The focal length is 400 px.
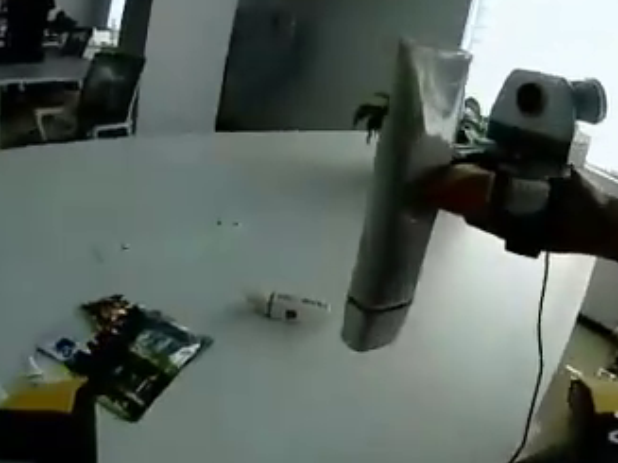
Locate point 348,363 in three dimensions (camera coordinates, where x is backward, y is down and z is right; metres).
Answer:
(-0.478, 0.166, 0.048)

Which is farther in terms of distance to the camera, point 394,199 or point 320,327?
point 320,327

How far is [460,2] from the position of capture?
2.235 metres

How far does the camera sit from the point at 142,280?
0.537m

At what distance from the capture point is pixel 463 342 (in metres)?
0.550

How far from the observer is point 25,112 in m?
3.144

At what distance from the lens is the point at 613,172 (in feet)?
6.067

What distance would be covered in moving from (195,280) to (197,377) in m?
0.185

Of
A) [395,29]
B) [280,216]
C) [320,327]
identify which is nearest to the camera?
[320,327]

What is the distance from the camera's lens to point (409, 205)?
0.667 feet

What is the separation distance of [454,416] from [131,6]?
130.43 inches

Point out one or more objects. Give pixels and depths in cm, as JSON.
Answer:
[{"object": "dark green packet", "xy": [140, 354], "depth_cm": 41.4}]

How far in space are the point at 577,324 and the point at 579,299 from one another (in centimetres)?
182.1

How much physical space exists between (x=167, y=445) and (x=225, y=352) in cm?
15.0

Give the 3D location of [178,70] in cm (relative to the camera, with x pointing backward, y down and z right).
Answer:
(-276.1, -120.7, -101.5)

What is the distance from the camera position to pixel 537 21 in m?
1.962

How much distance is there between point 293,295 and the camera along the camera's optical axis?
0.589 m

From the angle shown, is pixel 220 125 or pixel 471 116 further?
pixel 220 125
